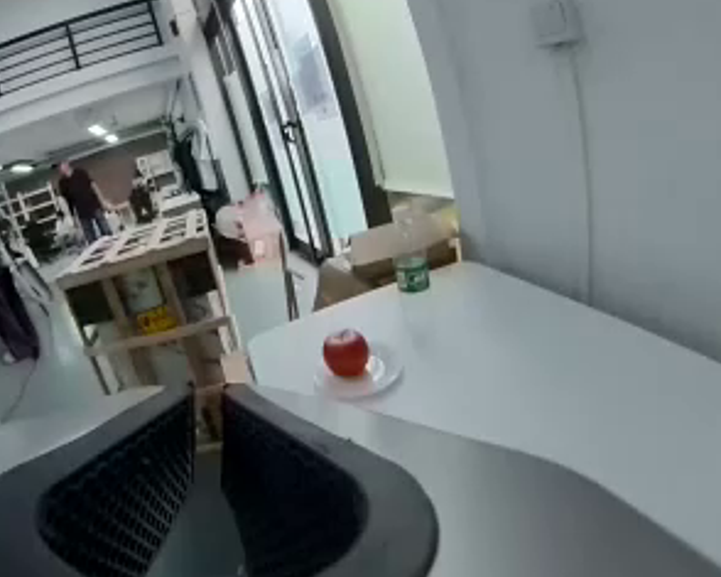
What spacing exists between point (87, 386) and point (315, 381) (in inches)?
77.17

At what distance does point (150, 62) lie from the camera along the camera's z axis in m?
3.690

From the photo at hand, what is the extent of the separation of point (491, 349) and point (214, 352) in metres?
0.981

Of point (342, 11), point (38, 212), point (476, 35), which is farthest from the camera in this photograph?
point (38, 212)

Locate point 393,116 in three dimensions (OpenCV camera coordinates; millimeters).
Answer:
(184, -750, 1619)

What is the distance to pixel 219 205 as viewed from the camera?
3.753 meters

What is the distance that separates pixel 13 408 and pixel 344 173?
2.504 metres

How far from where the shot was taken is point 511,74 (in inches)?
28.81

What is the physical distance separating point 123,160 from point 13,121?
1.689 meters

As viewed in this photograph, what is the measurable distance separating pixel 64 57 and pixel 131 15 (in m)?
1.137

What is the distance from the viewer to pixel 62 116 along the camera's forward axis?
3.404m

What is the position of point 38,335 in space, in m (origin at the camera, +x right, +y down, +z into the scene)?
(-2.429, 0.509, 2.220)

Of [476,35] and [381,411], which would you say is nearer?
[381,411]

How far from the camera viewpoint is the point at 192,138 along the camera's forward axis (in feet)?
11.686

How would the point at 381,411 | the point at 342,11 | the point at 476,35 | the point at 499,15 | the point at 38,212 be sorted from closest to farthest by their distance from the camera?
the point at 381,411
the point at 499,15
the point at 476,35
the point at 342,11
the point at 38,212

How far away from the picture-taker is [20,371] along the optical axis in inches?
77.23

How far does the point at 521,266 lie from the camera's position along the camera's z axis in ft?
3.091

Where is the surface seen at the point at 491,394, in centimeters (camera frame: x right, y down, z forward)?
(19.1, 15.1, 57.1)

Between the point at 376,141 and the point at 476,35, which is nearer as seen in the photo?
the point at 476,35

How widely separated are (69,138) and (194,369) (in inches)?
177.49

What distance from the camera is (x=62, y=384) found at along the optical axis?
1.851 metres

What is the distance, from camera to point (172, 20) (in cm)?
311.6
